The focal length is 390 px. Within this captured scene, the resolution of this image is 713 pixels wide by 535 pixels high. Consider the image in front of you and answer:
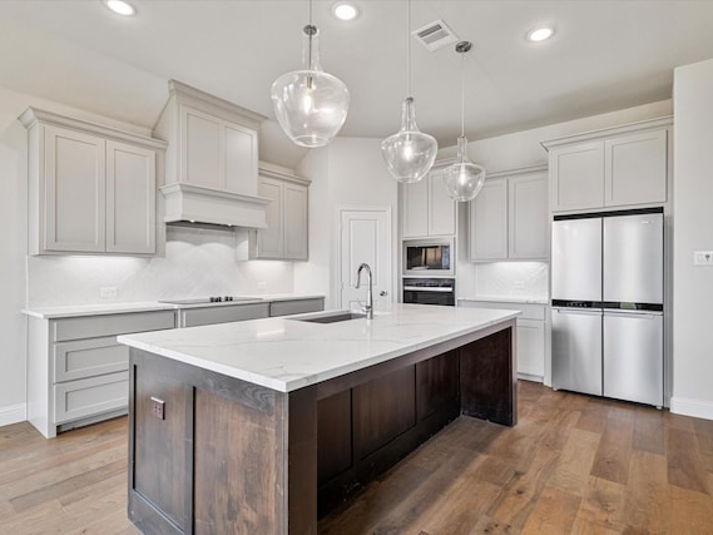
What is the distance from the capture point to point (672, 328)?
3316 millimetres

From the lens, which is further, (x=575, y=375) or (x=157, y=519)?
(x=575, y=375)

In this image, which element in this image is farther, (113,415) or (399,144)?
(113,415)

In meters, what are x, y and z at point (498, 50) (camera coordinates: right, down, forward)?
(1.10, -1.68, 3.02)

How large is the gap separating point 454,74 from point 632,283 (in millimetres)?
2430

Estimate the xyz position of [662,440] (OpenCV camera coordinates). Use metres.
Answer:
(2.15, 1.21, 2.70)

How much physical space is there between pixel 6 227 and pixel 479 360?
3.91m

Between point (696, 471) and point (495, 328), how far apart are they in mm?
1373

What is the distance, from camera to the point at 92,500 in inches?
82.9

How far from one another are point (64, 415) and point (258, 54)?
10.2 feet

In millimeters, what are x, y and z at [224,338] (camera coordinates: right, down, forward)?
(-599, 327, 1813)

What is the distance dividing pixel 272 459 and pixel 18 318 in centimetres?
319

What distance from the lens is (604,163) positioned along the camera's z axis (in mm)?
3659

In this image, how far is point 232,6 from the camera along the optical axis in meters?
2.59

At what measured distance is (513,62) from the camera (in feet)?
10.4

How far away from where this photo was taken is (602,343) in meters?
3.57

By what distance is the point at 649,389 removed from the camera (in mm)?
3348

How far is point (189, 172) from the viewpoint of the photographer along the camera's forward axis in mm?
3760

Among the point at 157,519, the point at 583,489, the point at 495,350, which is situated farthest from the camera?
the point at 495,350

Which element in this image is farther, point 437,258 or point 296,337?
point 437,258

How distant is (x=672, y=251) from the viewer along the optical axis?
3.40 m

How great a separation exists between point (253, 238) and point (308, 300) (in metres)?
0.97

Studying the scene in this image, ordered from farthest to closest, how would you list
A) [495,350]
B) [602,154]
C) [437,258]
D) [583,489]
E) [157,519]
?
[437,258]
[602,154]
[495,350]
[583,489]
[157,519]
